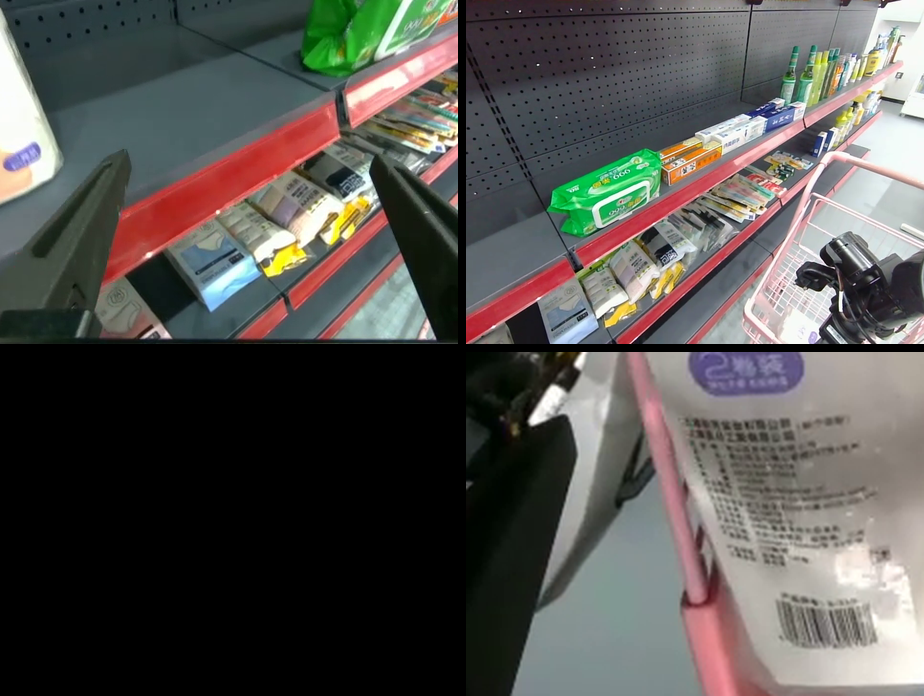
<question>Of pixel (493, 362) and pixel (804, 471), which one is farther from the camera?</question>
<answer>pixel (493, 362)</answer>
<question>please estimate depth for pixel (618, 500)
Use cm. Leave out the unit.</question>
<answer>85.3</answer>
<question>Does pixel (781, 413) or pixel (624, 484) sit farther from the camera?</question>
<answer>pixel (624, 484)</answer>
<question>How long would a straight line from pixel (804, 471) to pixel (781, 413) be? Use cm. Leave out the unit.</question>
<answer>1.5</answer>
